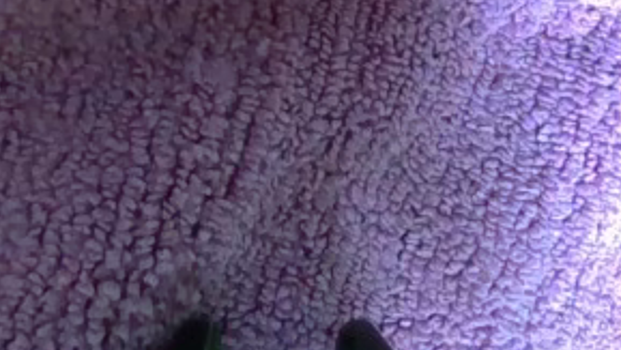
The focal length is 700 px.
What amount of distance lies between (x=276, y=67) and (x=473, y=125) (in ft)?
0.114

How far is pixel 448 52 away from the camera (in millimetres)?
104

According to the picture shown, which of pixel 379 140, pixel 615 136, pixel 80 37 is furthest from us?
pixel 615 136

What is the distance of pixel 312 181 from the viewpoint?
9.9 cm

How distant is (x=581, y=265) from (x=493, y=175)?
27 mm

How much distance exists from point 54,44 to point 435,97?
0.055m

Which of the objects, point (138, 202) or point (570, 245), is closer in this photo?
point (138, 202)

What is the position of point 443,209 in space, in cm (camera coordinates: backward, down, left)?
(-11.0, 0.5, -2.0)

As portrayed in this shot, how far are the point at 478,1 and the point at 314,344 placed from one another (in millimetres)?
56

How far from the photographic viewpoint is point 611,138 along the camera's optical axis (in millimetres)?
122

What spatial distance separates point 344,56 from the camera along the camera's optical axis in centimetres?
9.7

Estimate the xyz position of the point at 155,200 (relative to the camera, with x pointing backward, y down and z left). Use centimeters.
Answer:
(-8.9, 0.3, 2.0)

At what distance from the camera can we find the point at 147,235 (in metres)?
0.090

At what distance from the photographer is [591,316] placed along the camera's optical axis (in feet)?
0.425

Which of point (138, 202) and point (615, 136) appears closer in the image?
point (138, 202)

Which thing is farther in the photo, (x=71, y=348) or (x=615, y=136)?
(x=615, y=136)

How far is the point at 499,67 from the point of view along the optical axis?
0.109m

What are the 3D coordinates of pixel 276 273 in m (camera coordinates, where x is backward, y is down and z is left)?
(-0.099, 0.014, 0.005)

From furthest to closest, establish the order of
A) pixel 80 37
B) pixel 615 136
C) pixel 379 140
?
pixel 615 136
pixel 379 140
pixel 80 37

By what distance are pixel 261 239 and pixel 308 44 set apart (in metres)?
0.028

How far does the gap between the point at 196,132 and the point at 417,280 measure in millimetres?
43

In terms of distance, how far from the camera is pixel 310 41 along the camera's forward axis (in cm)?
9.4

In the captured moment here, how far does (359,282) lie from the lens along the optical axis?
0.346ft
